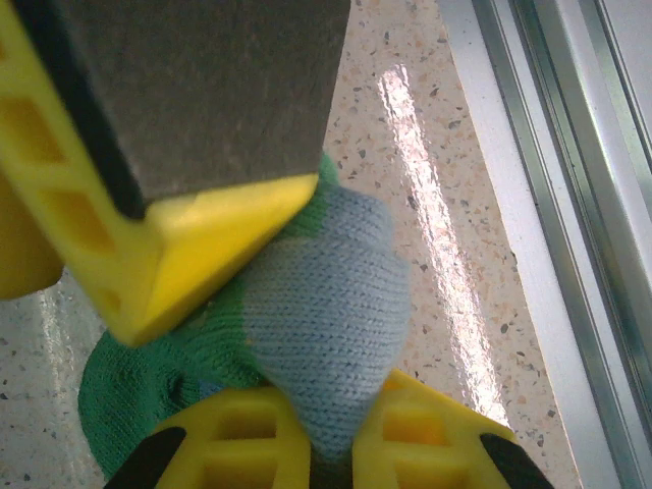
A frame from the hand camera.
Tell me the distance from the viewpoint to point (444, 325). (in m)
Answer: The camera is 0.136 metres from point (444, 325).
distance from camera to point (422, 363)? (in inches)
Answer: About 5.3 inches.
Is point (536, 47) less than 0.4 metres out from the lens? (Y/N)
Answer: Y
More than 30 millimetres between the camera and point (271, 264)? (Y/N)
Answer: Y
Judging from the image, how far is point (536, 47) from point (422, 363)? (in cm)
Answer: 13.8 centimetres or so.
